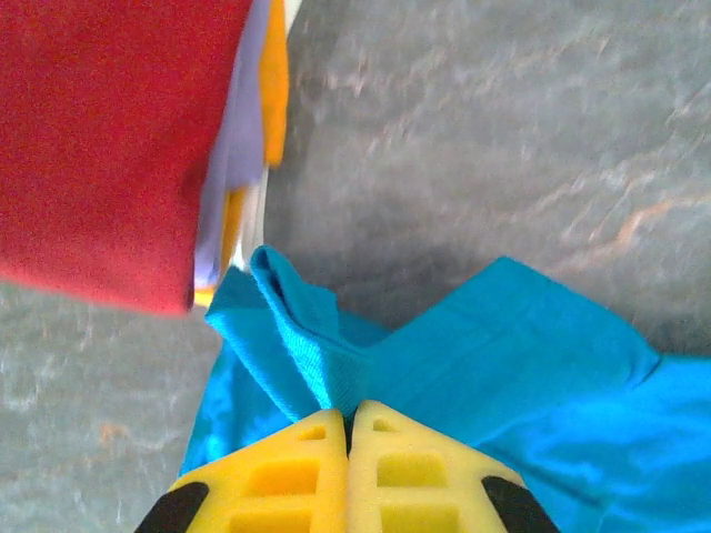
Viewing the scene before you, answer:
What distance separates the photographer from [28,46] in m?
0.14

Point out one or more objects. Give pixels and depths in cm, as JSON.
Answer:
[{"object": "dark red folded square shirt", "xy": [100, 144], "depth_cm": 14.5}, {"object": "orange folded shirt", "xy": [276, 89], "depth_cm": 20.4}]

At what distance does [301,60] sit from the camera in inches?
9.09

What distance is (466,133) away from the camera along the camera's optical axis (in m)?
0.23

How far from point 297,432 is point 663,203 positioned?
23.7 centimetres

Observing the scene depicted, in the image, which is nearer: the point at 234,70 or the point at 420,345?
the point at 234,70

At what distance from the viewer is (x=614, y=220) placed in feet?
0.75

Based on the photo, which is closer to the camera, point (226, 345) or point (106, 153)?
point (106, 153)

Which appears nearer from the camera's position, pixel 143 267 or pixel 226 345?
pixel 143 267

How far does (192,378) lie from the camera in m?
0.25

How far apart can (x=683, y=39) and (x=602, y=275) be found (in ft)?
0.41

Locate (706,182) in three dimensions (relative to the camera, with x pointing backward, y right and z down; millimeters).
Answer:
(-224, 184, -44)

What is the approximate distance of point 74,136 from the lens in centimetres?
14.5

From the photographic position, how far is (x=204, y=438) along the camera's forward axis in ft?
0.81

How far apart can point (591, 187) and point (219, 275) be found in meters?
0.20

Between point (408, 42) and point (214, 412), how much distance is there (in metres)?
0.23

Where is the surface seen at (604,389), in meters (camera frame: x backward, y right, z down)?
(-0.221, 0.130, 0.062)

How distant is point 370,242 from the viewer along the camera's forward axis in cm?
23.8
